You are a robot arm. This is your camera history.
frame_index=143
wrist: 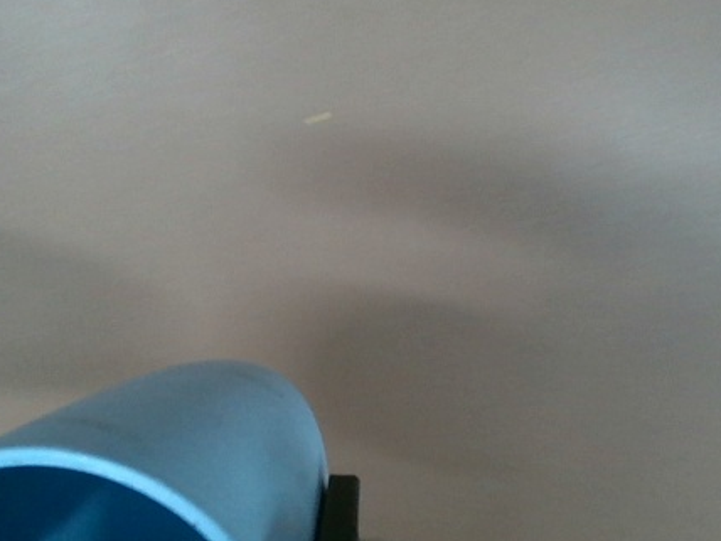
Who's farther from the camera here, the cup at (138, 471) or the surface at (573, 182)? surface at (573, 182)
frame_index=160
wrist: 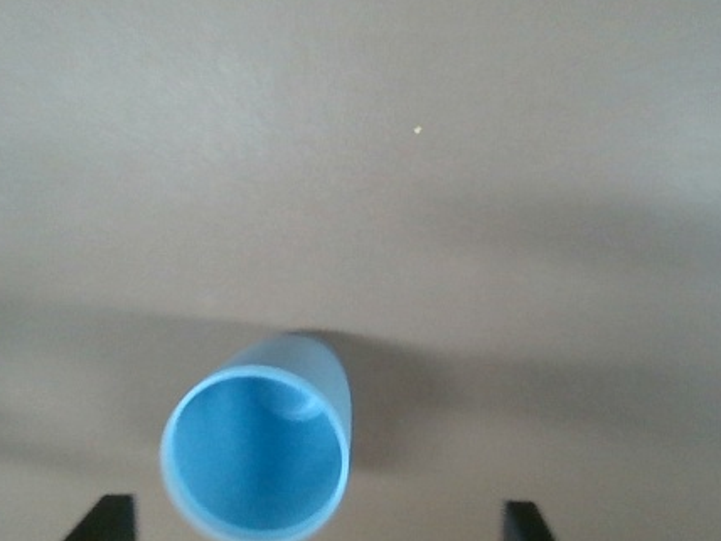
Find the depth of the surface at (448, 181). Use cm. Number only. 34.2
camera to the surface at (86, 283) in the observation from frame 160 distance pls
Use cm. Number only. 36.4
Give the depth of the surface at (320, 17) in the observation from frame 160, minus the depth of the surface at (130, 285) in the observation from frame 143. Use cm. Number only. 5.2
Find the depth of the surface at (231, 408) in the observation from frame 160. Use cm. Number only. 35.0
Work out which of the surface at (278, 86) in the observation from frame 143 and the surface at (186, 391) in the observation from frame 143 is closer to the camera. surface at (186, 391) in the observation from frame 143
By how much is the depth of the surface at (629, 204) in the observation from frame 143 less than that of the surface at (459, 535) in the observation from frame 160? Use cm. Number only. 8.4
